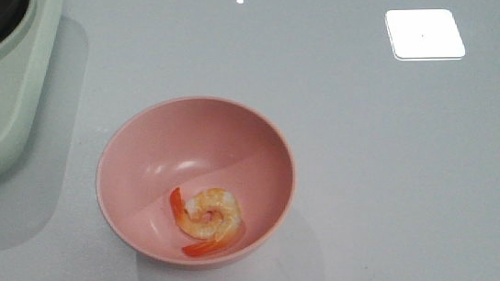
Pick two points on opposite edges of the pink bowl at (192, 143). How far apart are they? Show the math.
Actual span ≈ 13.2 cm
Edge pixels: (96, 182), (294, 182)
Span in the image = 294 − 96 = 198 px
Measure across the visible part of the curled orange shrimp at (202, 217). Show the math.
Actual span ≈ 4.8 cm
Edge pixels: (176, 224), (239, 208)
Span in the image = √((239 − 176)² + (224 − 208)²) = 65 px
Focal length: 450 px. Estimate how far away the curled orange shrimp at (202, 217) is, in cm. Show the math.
Distance from the camera = focal length × actual span / span in the image = 450 × 4.8 / 65 = 33.2 cm
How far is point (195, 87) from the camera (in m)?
0.427
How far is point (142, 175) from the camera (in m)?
0.347
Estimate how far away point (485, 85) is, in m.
0.414
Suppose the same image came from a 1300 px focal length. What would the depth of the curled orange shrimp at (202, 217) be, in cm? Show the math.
Distance from the camera = focal length × actual span / span in the image = 1300 × 4.8 / 65 = 96.0 cm
